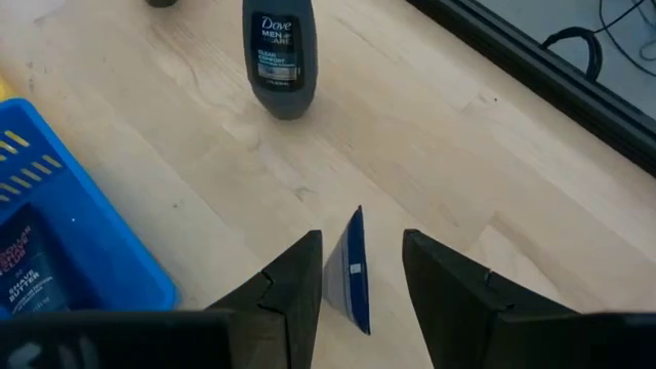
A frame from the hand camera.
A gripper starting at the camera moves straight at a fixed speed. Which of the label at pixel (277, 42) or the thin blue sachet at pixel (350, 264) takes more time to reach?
the label
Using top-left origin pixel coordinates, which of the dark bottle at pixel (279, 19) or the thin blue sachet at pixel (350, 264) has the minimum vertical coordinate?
the dark bottle
